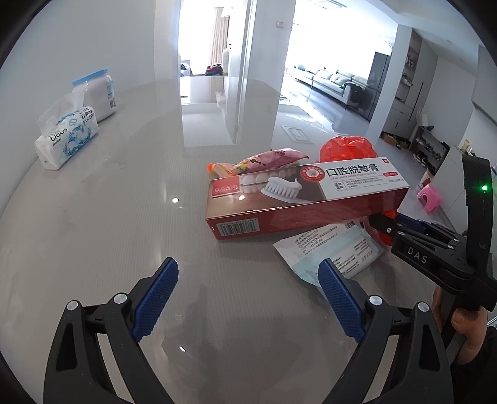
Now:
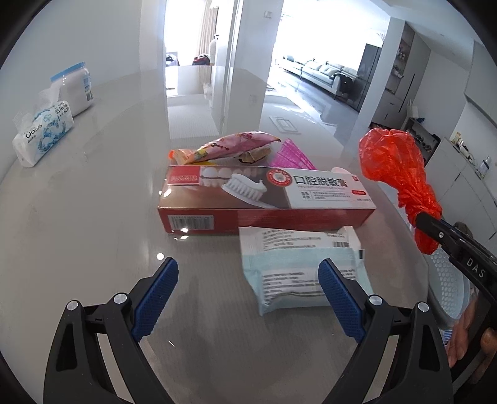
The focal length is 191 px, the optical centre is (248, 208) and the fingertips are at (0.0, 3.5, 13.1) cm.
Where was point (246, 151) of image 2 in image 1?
[279, 165]
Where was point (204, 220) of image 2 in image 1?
[250, 223]
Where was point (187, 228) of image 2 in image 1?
[236, 233]
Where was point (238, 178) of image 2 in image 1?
[274, 180]
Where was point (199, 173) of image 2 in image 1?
[239, 182]
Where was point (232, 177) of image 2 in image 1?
[269, 181]
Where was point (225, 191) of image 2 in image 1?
[264, 195]
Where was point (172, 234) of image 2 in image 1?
[222, 241]
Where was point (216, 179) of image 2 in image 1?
[255, 185]
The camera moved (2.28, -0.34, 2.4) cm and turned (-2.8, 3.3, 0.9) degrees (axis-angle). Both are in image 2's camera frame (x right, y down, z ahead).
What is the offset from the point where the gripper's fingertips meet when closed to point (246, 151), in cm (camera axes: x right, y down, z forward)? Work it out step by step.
In image 1: (279, 165)
Lens distortion: too large to triangulate
Depth ~ 22.5 cm
Right of the camera ~ -0.3 cm
Down from the camera ~ -6.9 cm
From the fingertips = (right, down, depth) - fingertips = (-0.3, -6.9, 22.5) - (0.0, 3.5, 13.1) = (-0.3, -10.4, 9.4) cm
Between the fingers? no
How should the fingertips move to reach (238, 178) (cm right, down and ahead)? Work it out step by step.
In image 1: (274, 180)
Lens distortion: small
Without the rotation = (274, 180) rotated by (2.8, -3.3, -0.9) degrees = (263, 170)
Shift in x = 263 - 238 = 25 px
Pixels from centre = 263 - 248 = 15 px
Depth = (focal length * move right - pixels from centre * move ahead) / shift = (191 * 2.28 - 15 * 2.4) / 25 = (435.48 - 36) / 25 = 399.48 / 25 = 16.0 cm
Right of the camera = (x - centre x) * depth / focal length = (238 - 248) * 16.0 / 191 = -0.8 cm
Down from the camera = (y - centre y) * depth / focal length = (178 - 208) * 16.0 / 191 = -2.5 cm
From the fingertips = (right, down, depth) - fingertips = (-0.8, -2.5, 16.0) - (0.0, 3.5, 13.1) = (-0.8, -6.0, 2.9) cm
Between the fingers? no
